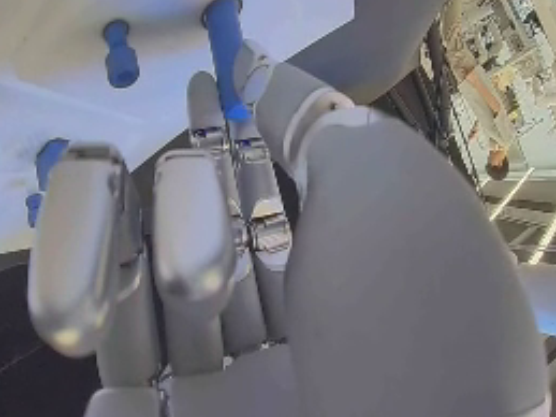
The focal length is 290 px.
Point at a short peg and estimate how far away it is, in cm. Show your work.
Location: (121, 50)
Endpoints: (119, 19), (123, 86)
Apparent size = √((123 − 119)² + (86 − 19)²) = 67 px
Real size ≈ 2.3 cm
Depth = focal length × real size ÷ apparent size = 290 × 2.3 ÷ 67 = 10.0 cm
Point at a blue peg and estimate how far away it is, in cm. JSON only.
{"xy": [224, 54], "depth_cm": 12.3}
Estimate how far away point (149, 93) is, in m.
0.155
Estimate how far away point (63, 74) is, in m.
0.098
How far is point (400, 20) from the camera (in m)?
0.301
